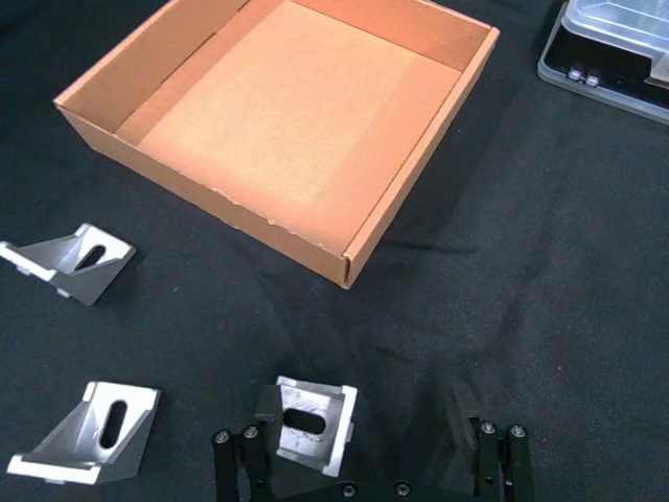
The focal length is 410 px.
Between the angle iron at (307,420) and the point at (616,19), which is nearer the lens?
angle iron at (307,420)
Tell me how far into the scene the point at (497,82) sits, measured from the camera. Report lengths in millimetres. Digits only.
308
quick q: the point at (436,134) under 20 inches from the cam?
Yes.
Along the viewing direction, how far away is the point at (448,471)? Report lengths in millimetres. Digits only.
196
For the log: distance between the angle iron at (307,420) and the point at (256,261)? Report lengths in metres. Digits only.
0.091
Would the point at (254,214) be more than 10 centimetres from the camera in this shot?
Yes.
